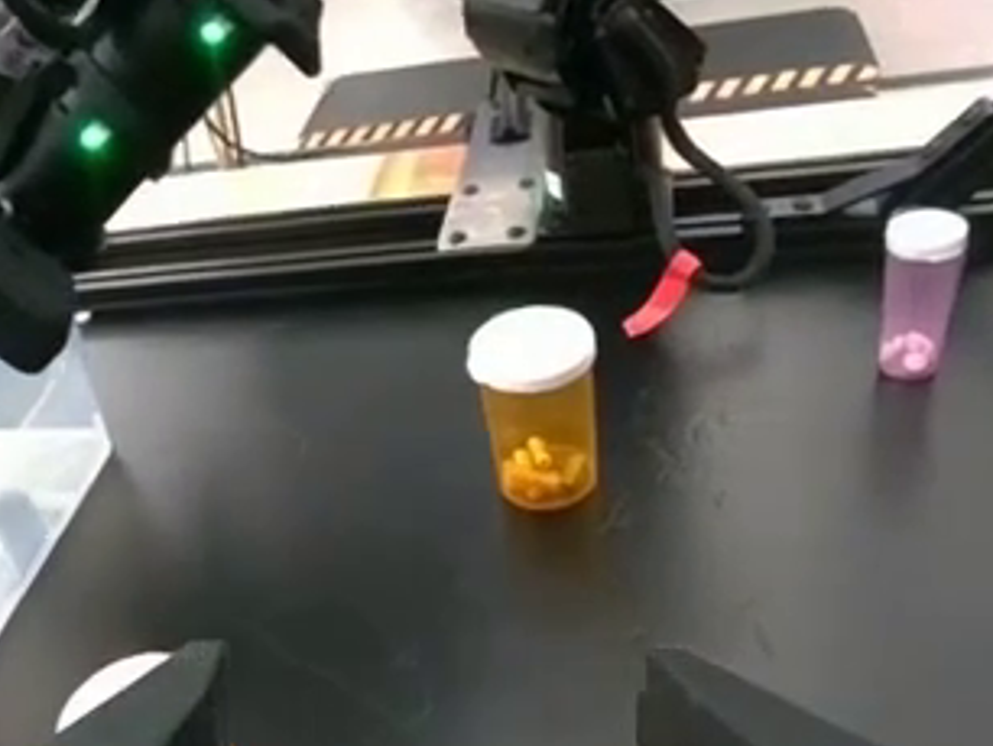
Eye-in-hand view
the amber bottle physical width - 4 cm.
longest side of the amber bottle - 8 cm.
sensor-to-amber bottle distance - 38 cm.
